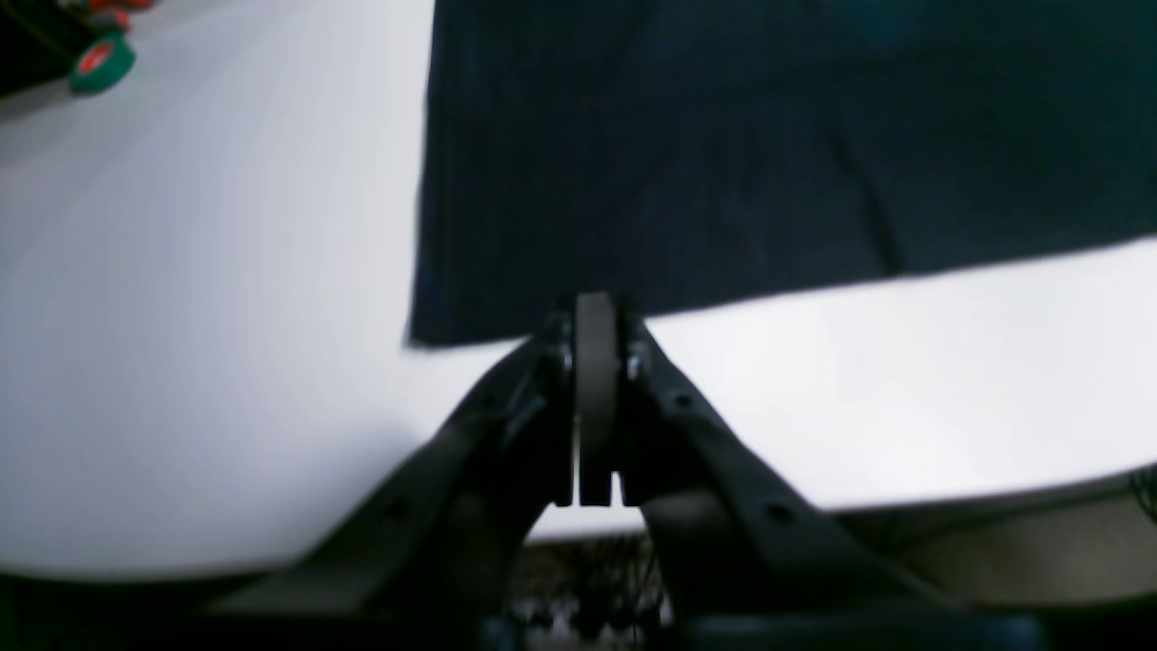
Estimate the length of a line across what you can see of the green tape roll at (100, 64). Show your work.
True size: about 6.0 cm
Edges: (72, 90), (128, 42)
Apparent size = sqrt((128 - 72)^2 + (90 - 42)^2) = 74 px
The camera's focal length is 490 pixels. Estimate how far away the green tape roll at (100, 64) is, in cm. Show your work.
Distance from the camera = focal length * true size / apparent size = 490 * 6.0 / 74 = 39.7 cm
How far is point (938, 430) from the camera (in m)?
0.190
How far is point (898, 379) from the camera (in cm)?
20.0
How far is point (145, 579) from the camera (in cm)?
22.2
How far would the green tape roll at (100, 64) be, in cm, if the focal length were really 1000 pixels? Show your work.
Distance from the camera = focal length * true size / apparent size = 1000 * 6.0 / 74 = 81.1 cm
